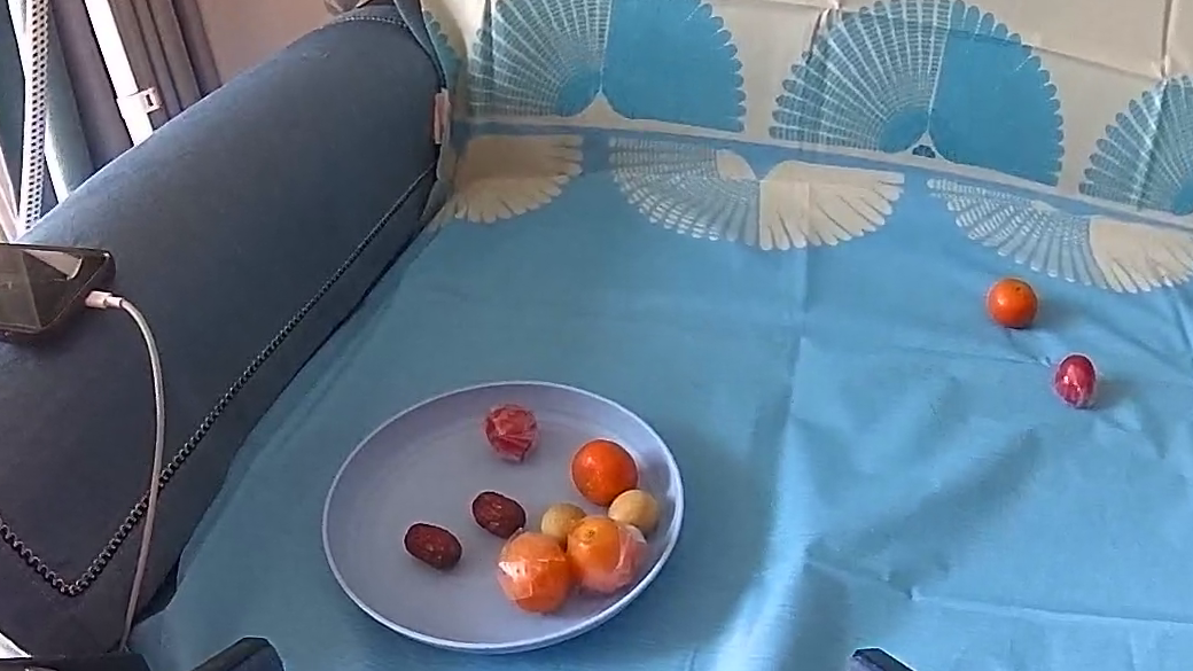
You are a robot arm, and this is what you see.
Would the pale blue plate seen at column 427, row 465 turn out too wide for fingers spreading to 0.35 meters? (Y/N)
N
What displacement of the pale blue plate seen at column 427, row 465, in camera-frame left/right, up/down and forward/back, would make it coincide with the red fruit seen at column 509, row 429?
right: 0.050 meters, up: 0.021 meters and back: 0.005 meters
